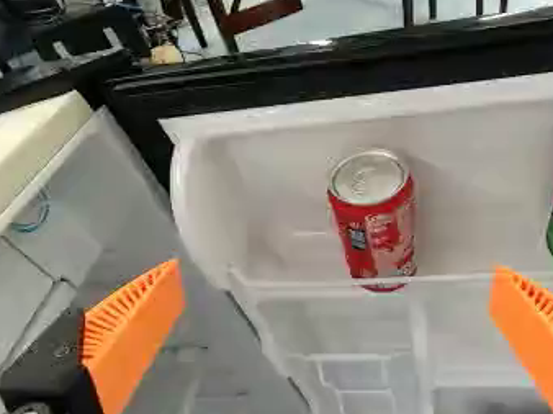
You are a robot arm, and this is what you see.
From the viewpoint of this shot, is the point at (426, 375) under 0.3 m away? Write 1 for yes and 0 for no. 0
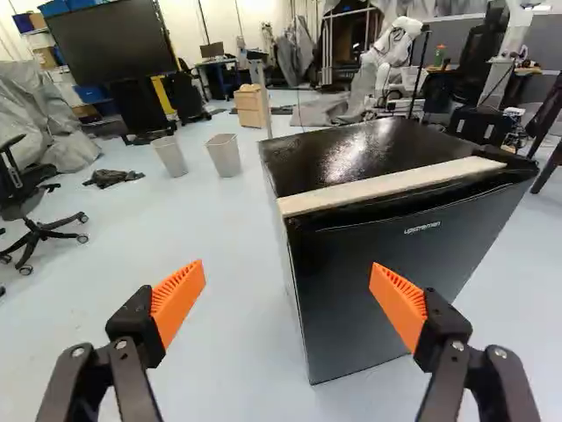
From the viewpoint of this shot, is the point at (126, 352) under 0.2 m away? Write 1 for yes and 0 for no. 1
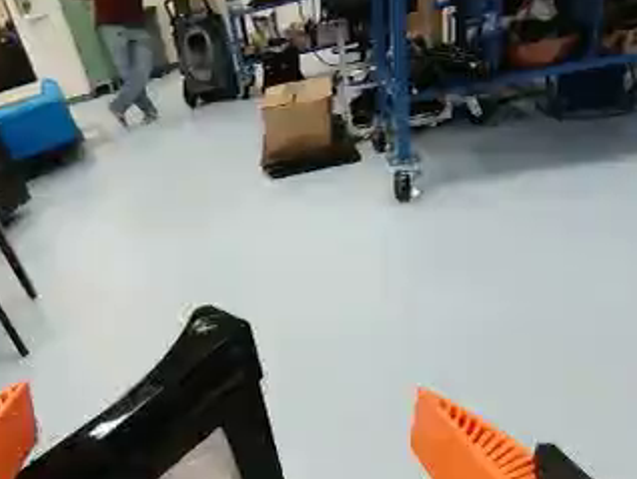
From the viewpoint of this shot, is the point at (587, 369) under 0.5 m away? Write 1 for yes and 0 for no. 0
